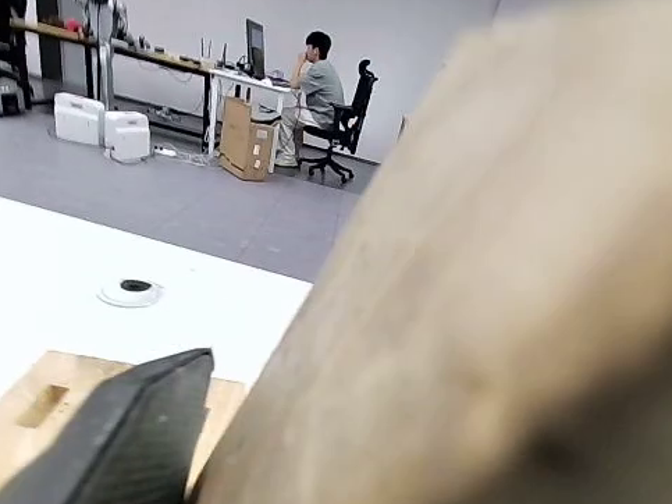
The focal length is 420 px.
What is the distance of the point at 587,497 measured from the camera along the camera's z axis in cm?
4.1

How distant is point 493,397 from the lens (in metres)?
0.046

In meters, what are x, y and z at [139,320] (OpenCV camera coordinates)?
(-0.162, 0.058, 0.348)

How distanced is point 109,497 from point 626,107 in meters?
0.084

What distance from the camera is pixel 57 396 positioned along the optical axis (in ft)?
0.804

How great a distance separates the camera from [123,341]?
320mm

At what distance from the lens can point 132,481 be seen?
0.059 metres

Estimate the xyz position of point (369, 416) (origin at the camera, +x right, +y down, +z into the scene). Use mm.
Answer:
(4, 22, 55)

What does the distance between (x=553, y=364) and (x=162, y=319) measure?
359 millimetres

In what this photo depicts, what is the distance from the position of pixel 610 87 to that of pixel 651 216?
21mm

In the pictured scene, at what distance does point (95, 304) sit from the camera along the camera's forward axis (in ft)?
1.179

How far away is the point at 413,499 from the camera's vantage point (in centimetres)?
4.5

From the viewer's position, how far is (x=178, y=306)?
1.232 feet

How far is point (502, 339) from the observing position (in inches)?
1.89

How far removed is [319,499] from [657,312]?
44mm

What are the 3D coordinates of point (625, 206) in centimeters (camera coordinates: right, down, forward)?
(3.2, -0.5, 4.7)

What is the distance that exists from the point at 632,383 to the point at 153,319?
0.365 metres

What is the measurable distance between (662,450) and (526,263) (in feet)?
0.077
